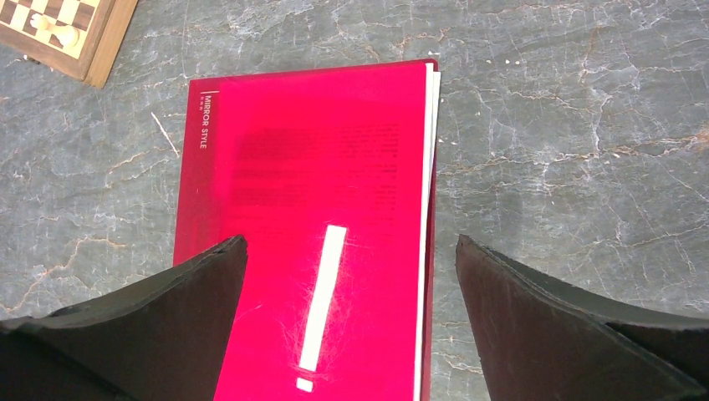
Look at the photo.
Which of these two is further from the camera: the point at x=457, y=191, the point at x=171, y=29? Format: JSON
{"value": "point at x=171, y=29"}
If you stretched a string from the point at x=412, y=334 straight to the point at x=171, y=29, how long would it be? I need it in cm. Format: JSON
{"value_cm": 40.7}
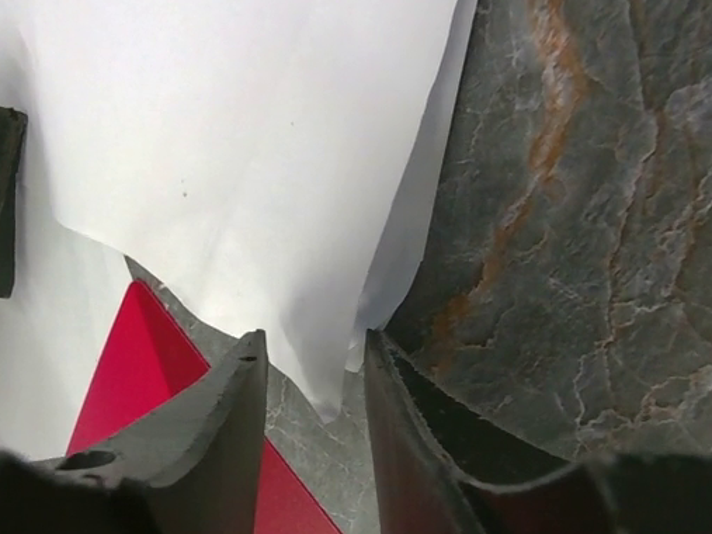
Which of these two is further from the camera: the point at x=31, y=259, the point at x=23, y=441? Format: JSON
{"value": "point at x=23, y=441"}
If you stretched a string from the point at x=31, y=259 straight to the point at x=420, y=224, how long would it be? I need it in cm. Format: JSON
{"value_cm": 20.3}
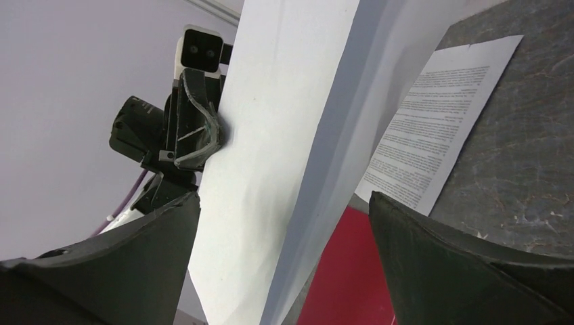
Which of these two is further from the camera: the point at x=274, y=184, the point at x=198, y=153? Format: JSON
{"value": "point at x=198, y=153"}
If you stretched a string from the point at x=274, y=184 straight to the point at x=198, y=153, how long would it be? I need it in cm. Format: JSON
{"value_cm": 11.0}
